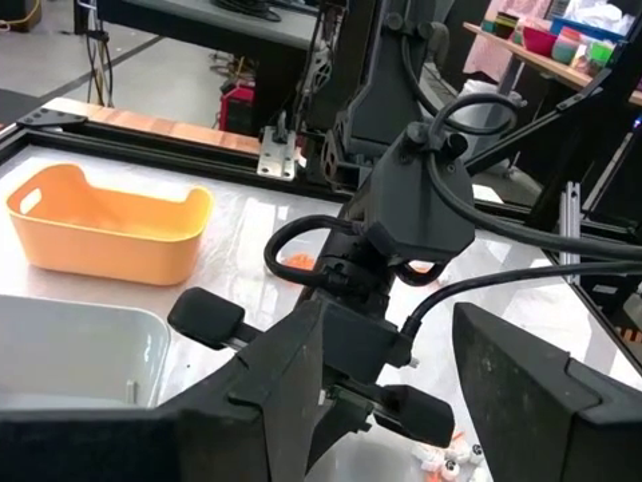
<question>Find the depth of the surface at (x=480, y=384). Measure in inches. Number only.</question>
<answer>3.3</answer>
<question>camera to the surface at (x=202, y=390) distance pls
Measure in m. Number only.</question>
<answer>0.064</answer>
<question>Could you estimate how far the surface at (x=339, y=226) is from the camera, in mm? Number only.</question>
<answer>272</answer>
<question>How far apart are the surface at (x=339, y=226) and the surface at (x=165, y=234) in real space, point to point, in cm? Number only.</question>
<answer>25.0</answer>
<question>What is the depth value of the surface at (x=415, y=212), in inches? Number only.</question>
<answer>8.7</answer>
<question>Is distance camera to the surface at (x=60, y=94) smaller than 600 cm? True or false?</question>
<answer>true</answer>
